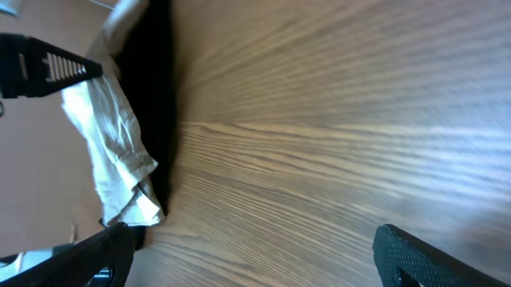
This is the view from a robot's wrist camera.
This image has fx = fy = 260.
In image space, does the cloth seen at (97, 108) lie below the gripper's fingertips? no
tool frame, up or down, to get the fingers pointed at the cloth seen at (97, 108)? down
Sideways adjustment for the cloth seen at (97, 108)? left: 22.0 cm
